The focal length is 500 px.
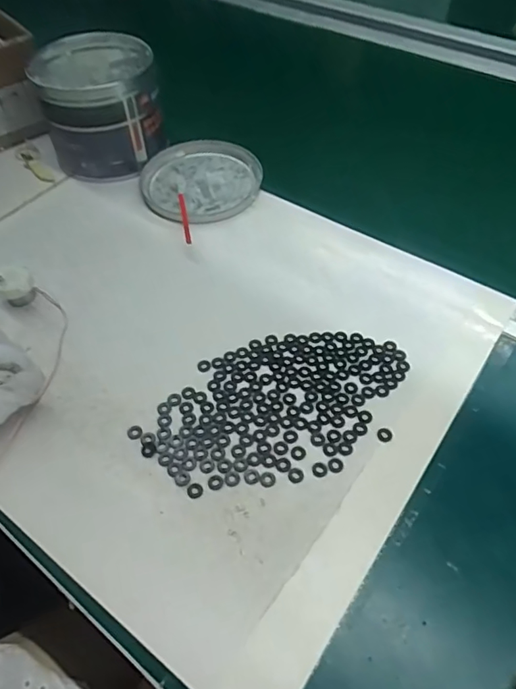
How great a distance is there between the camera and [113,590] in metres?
0.302

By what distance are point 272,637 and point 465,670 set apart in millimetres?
107

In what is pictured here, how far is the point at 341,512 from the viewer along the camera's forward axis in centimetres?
32.7

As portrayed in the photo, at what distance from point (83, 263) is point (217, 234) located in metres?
0.135

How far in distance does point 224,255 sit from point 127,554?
11.00 inches

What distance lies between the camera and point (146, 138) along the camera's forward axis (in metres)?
0.540

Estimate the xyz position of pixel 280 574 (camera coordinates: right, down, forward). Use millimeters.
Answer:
(14, 140, 304)

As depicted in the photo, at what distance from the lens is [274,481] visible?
0.340 metres

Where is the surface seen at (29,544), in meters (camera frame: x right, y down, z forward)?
(-0.145, 0.127, 0.316)

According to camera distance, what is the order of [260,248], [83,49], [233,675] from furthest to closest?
[83,49], [260,248], [233,675]

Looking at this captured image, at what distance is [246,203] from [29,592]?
0.435 metres

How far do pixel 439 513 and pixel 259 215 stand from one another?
0.323 meters

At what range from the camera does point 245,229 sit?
495 millimetres

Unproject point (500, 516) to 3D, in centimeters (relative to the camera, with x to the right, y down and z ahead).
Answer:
(15.8, 11.2, 32.4)

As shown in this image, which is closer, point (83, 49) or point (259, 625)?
point (259, 625)

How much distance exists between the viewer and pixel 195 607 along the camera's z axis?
0.970 ft

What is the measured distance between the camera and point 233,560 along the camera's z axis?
31.0 centimetres

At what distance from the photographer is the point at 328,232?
0.485 m

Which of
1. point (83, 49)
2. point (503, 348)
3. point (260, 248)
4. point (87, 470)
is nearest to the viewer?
point (87, 470)

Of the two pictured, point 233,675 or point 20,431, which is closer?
point 233,675

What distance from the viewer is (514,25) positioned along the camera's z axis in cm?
104.0

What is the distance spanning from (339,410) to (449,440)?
0.079 m

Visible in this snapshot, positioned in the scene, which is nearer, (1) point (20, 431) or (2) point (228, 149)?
(1) point (20, 431)
